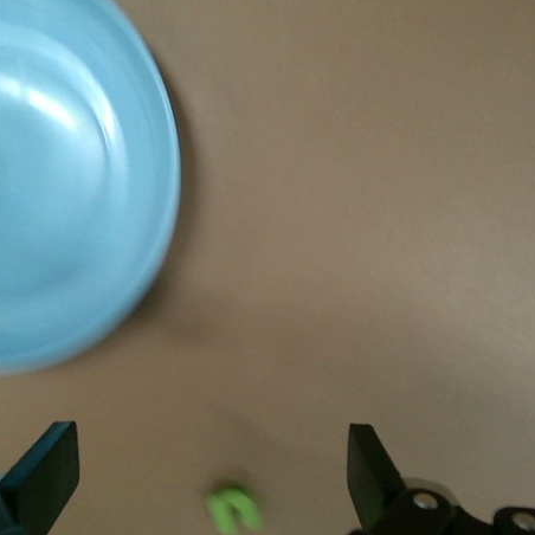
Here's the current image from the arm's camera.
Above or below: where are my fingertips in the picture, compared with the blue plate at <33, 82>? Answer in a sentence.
In the picture, the fingertips are below the blue plate at <33, 82>.
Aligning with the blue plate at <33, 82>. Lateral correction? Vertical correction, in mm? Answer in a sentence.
Along its own axes, the gripper should go toward the blue plate at <33, 82> by 95 mm to the left and 154 mm up.
